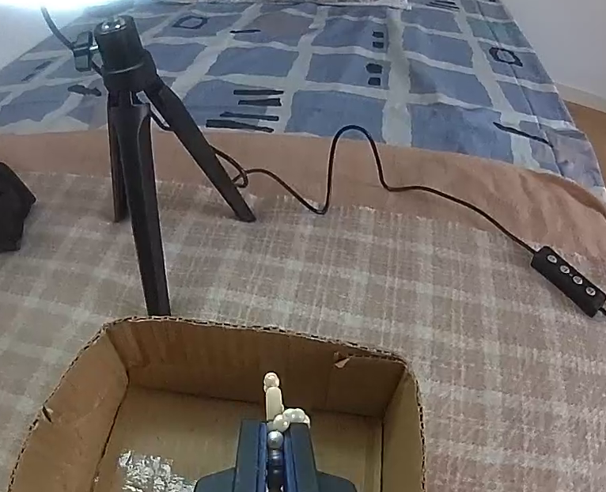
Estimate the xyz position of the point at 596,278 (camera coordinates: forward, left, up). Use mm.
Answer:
(360, -249, -20)

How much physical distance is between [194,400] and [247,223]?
17.1 centimetres

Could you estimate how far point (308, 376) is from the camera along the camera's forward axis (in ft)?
0.82

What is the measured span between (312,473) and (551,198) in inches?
17.30

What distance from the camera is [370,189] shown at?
0.43 m

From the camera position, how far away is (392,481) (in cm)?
21.8

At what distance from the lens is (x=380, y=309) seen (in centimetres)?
33.4

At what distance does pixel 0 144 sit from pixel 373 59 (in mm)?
548

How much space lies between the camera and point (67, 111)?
58.8 centimetres

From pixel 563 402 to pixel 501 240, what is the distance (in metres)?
0.15

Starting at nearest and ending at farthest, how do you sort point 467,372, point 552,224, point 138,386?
point 138,386, point 467,372, point 552,224

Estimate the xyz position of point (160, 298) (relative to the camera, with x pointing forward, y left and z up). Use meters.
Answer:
(0.318, 0.096, -0.035)

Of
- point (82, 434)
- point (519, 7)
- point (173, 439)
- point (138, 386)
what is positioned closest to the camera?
point (82, 434)

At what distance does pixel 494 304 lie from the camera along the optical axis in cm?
33.8

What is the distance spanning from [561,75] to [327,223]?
4.630 feet

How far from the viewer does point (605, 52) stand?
1.28 m

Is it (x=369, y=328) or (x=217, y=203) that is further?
(x=217, y=203)

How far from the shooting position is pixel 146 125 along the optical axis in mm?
281

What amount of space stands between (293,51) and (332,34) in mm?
110

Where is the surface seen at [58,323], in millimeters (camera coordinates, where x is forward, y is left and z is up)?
(318, 177, -53)

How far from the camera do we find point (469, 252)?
1.238 ft

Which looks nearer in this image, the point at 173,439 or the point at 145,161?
the point at 173,439

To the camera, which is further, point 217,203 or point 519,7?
point 519,7
